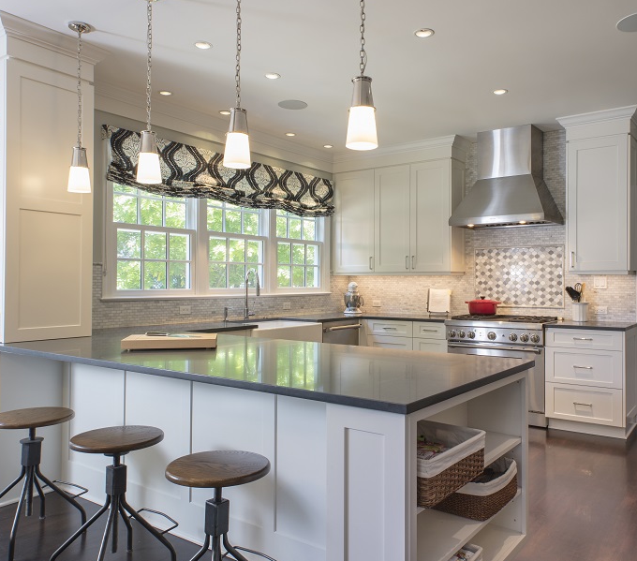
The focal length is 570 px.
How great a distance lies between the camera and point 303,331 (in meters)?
5.21

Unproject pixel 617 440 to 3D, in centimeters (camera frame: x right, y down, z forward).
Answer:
(236, 126, 441)

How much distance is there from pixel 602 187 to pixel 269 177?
308 cm

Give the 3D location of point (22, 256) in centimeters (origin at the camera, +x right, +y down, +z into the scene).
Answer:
(-171, -14, 334)

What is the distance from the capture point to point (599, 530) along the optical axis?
276cm

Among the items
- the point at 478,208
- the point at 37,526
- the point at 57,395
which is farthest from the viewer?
the point at 478,208

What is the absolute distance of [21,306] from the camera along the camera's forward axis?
3.32 meters

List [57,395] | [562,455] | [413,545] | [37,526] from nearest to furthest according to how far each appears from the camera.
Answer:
1. [413,545]
2. [37,526]
3. [57,395]
4. [562,455]

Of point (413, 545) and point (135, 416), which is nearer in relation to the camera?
point (413, 545)

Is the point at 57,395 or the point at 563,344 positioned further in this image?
the point at 563,344

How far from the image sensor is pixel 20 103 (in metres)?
3.34

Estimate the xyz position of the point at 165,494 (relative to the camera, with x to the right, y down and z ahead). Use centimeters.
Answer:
(-75, 105, 281)

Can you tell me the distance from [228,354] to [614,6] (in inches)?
106

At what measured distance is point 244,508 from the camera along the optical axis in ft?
8.17

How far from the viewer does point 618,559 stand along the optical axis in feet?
8.11

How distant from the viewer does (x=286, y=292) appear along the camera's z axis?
606cm

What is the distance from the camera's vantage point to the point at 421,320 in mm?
5608

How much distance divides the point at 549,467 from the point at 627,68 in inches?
108

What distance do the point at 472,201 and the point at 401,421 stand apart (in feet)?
14.1

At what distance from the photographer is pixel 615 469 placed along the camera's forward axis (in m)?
3.70

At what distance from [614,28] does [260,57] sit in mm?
2158

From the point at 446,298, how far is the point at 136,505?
13.0 ft

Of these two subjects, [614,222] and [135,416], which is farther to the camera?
[614,222]
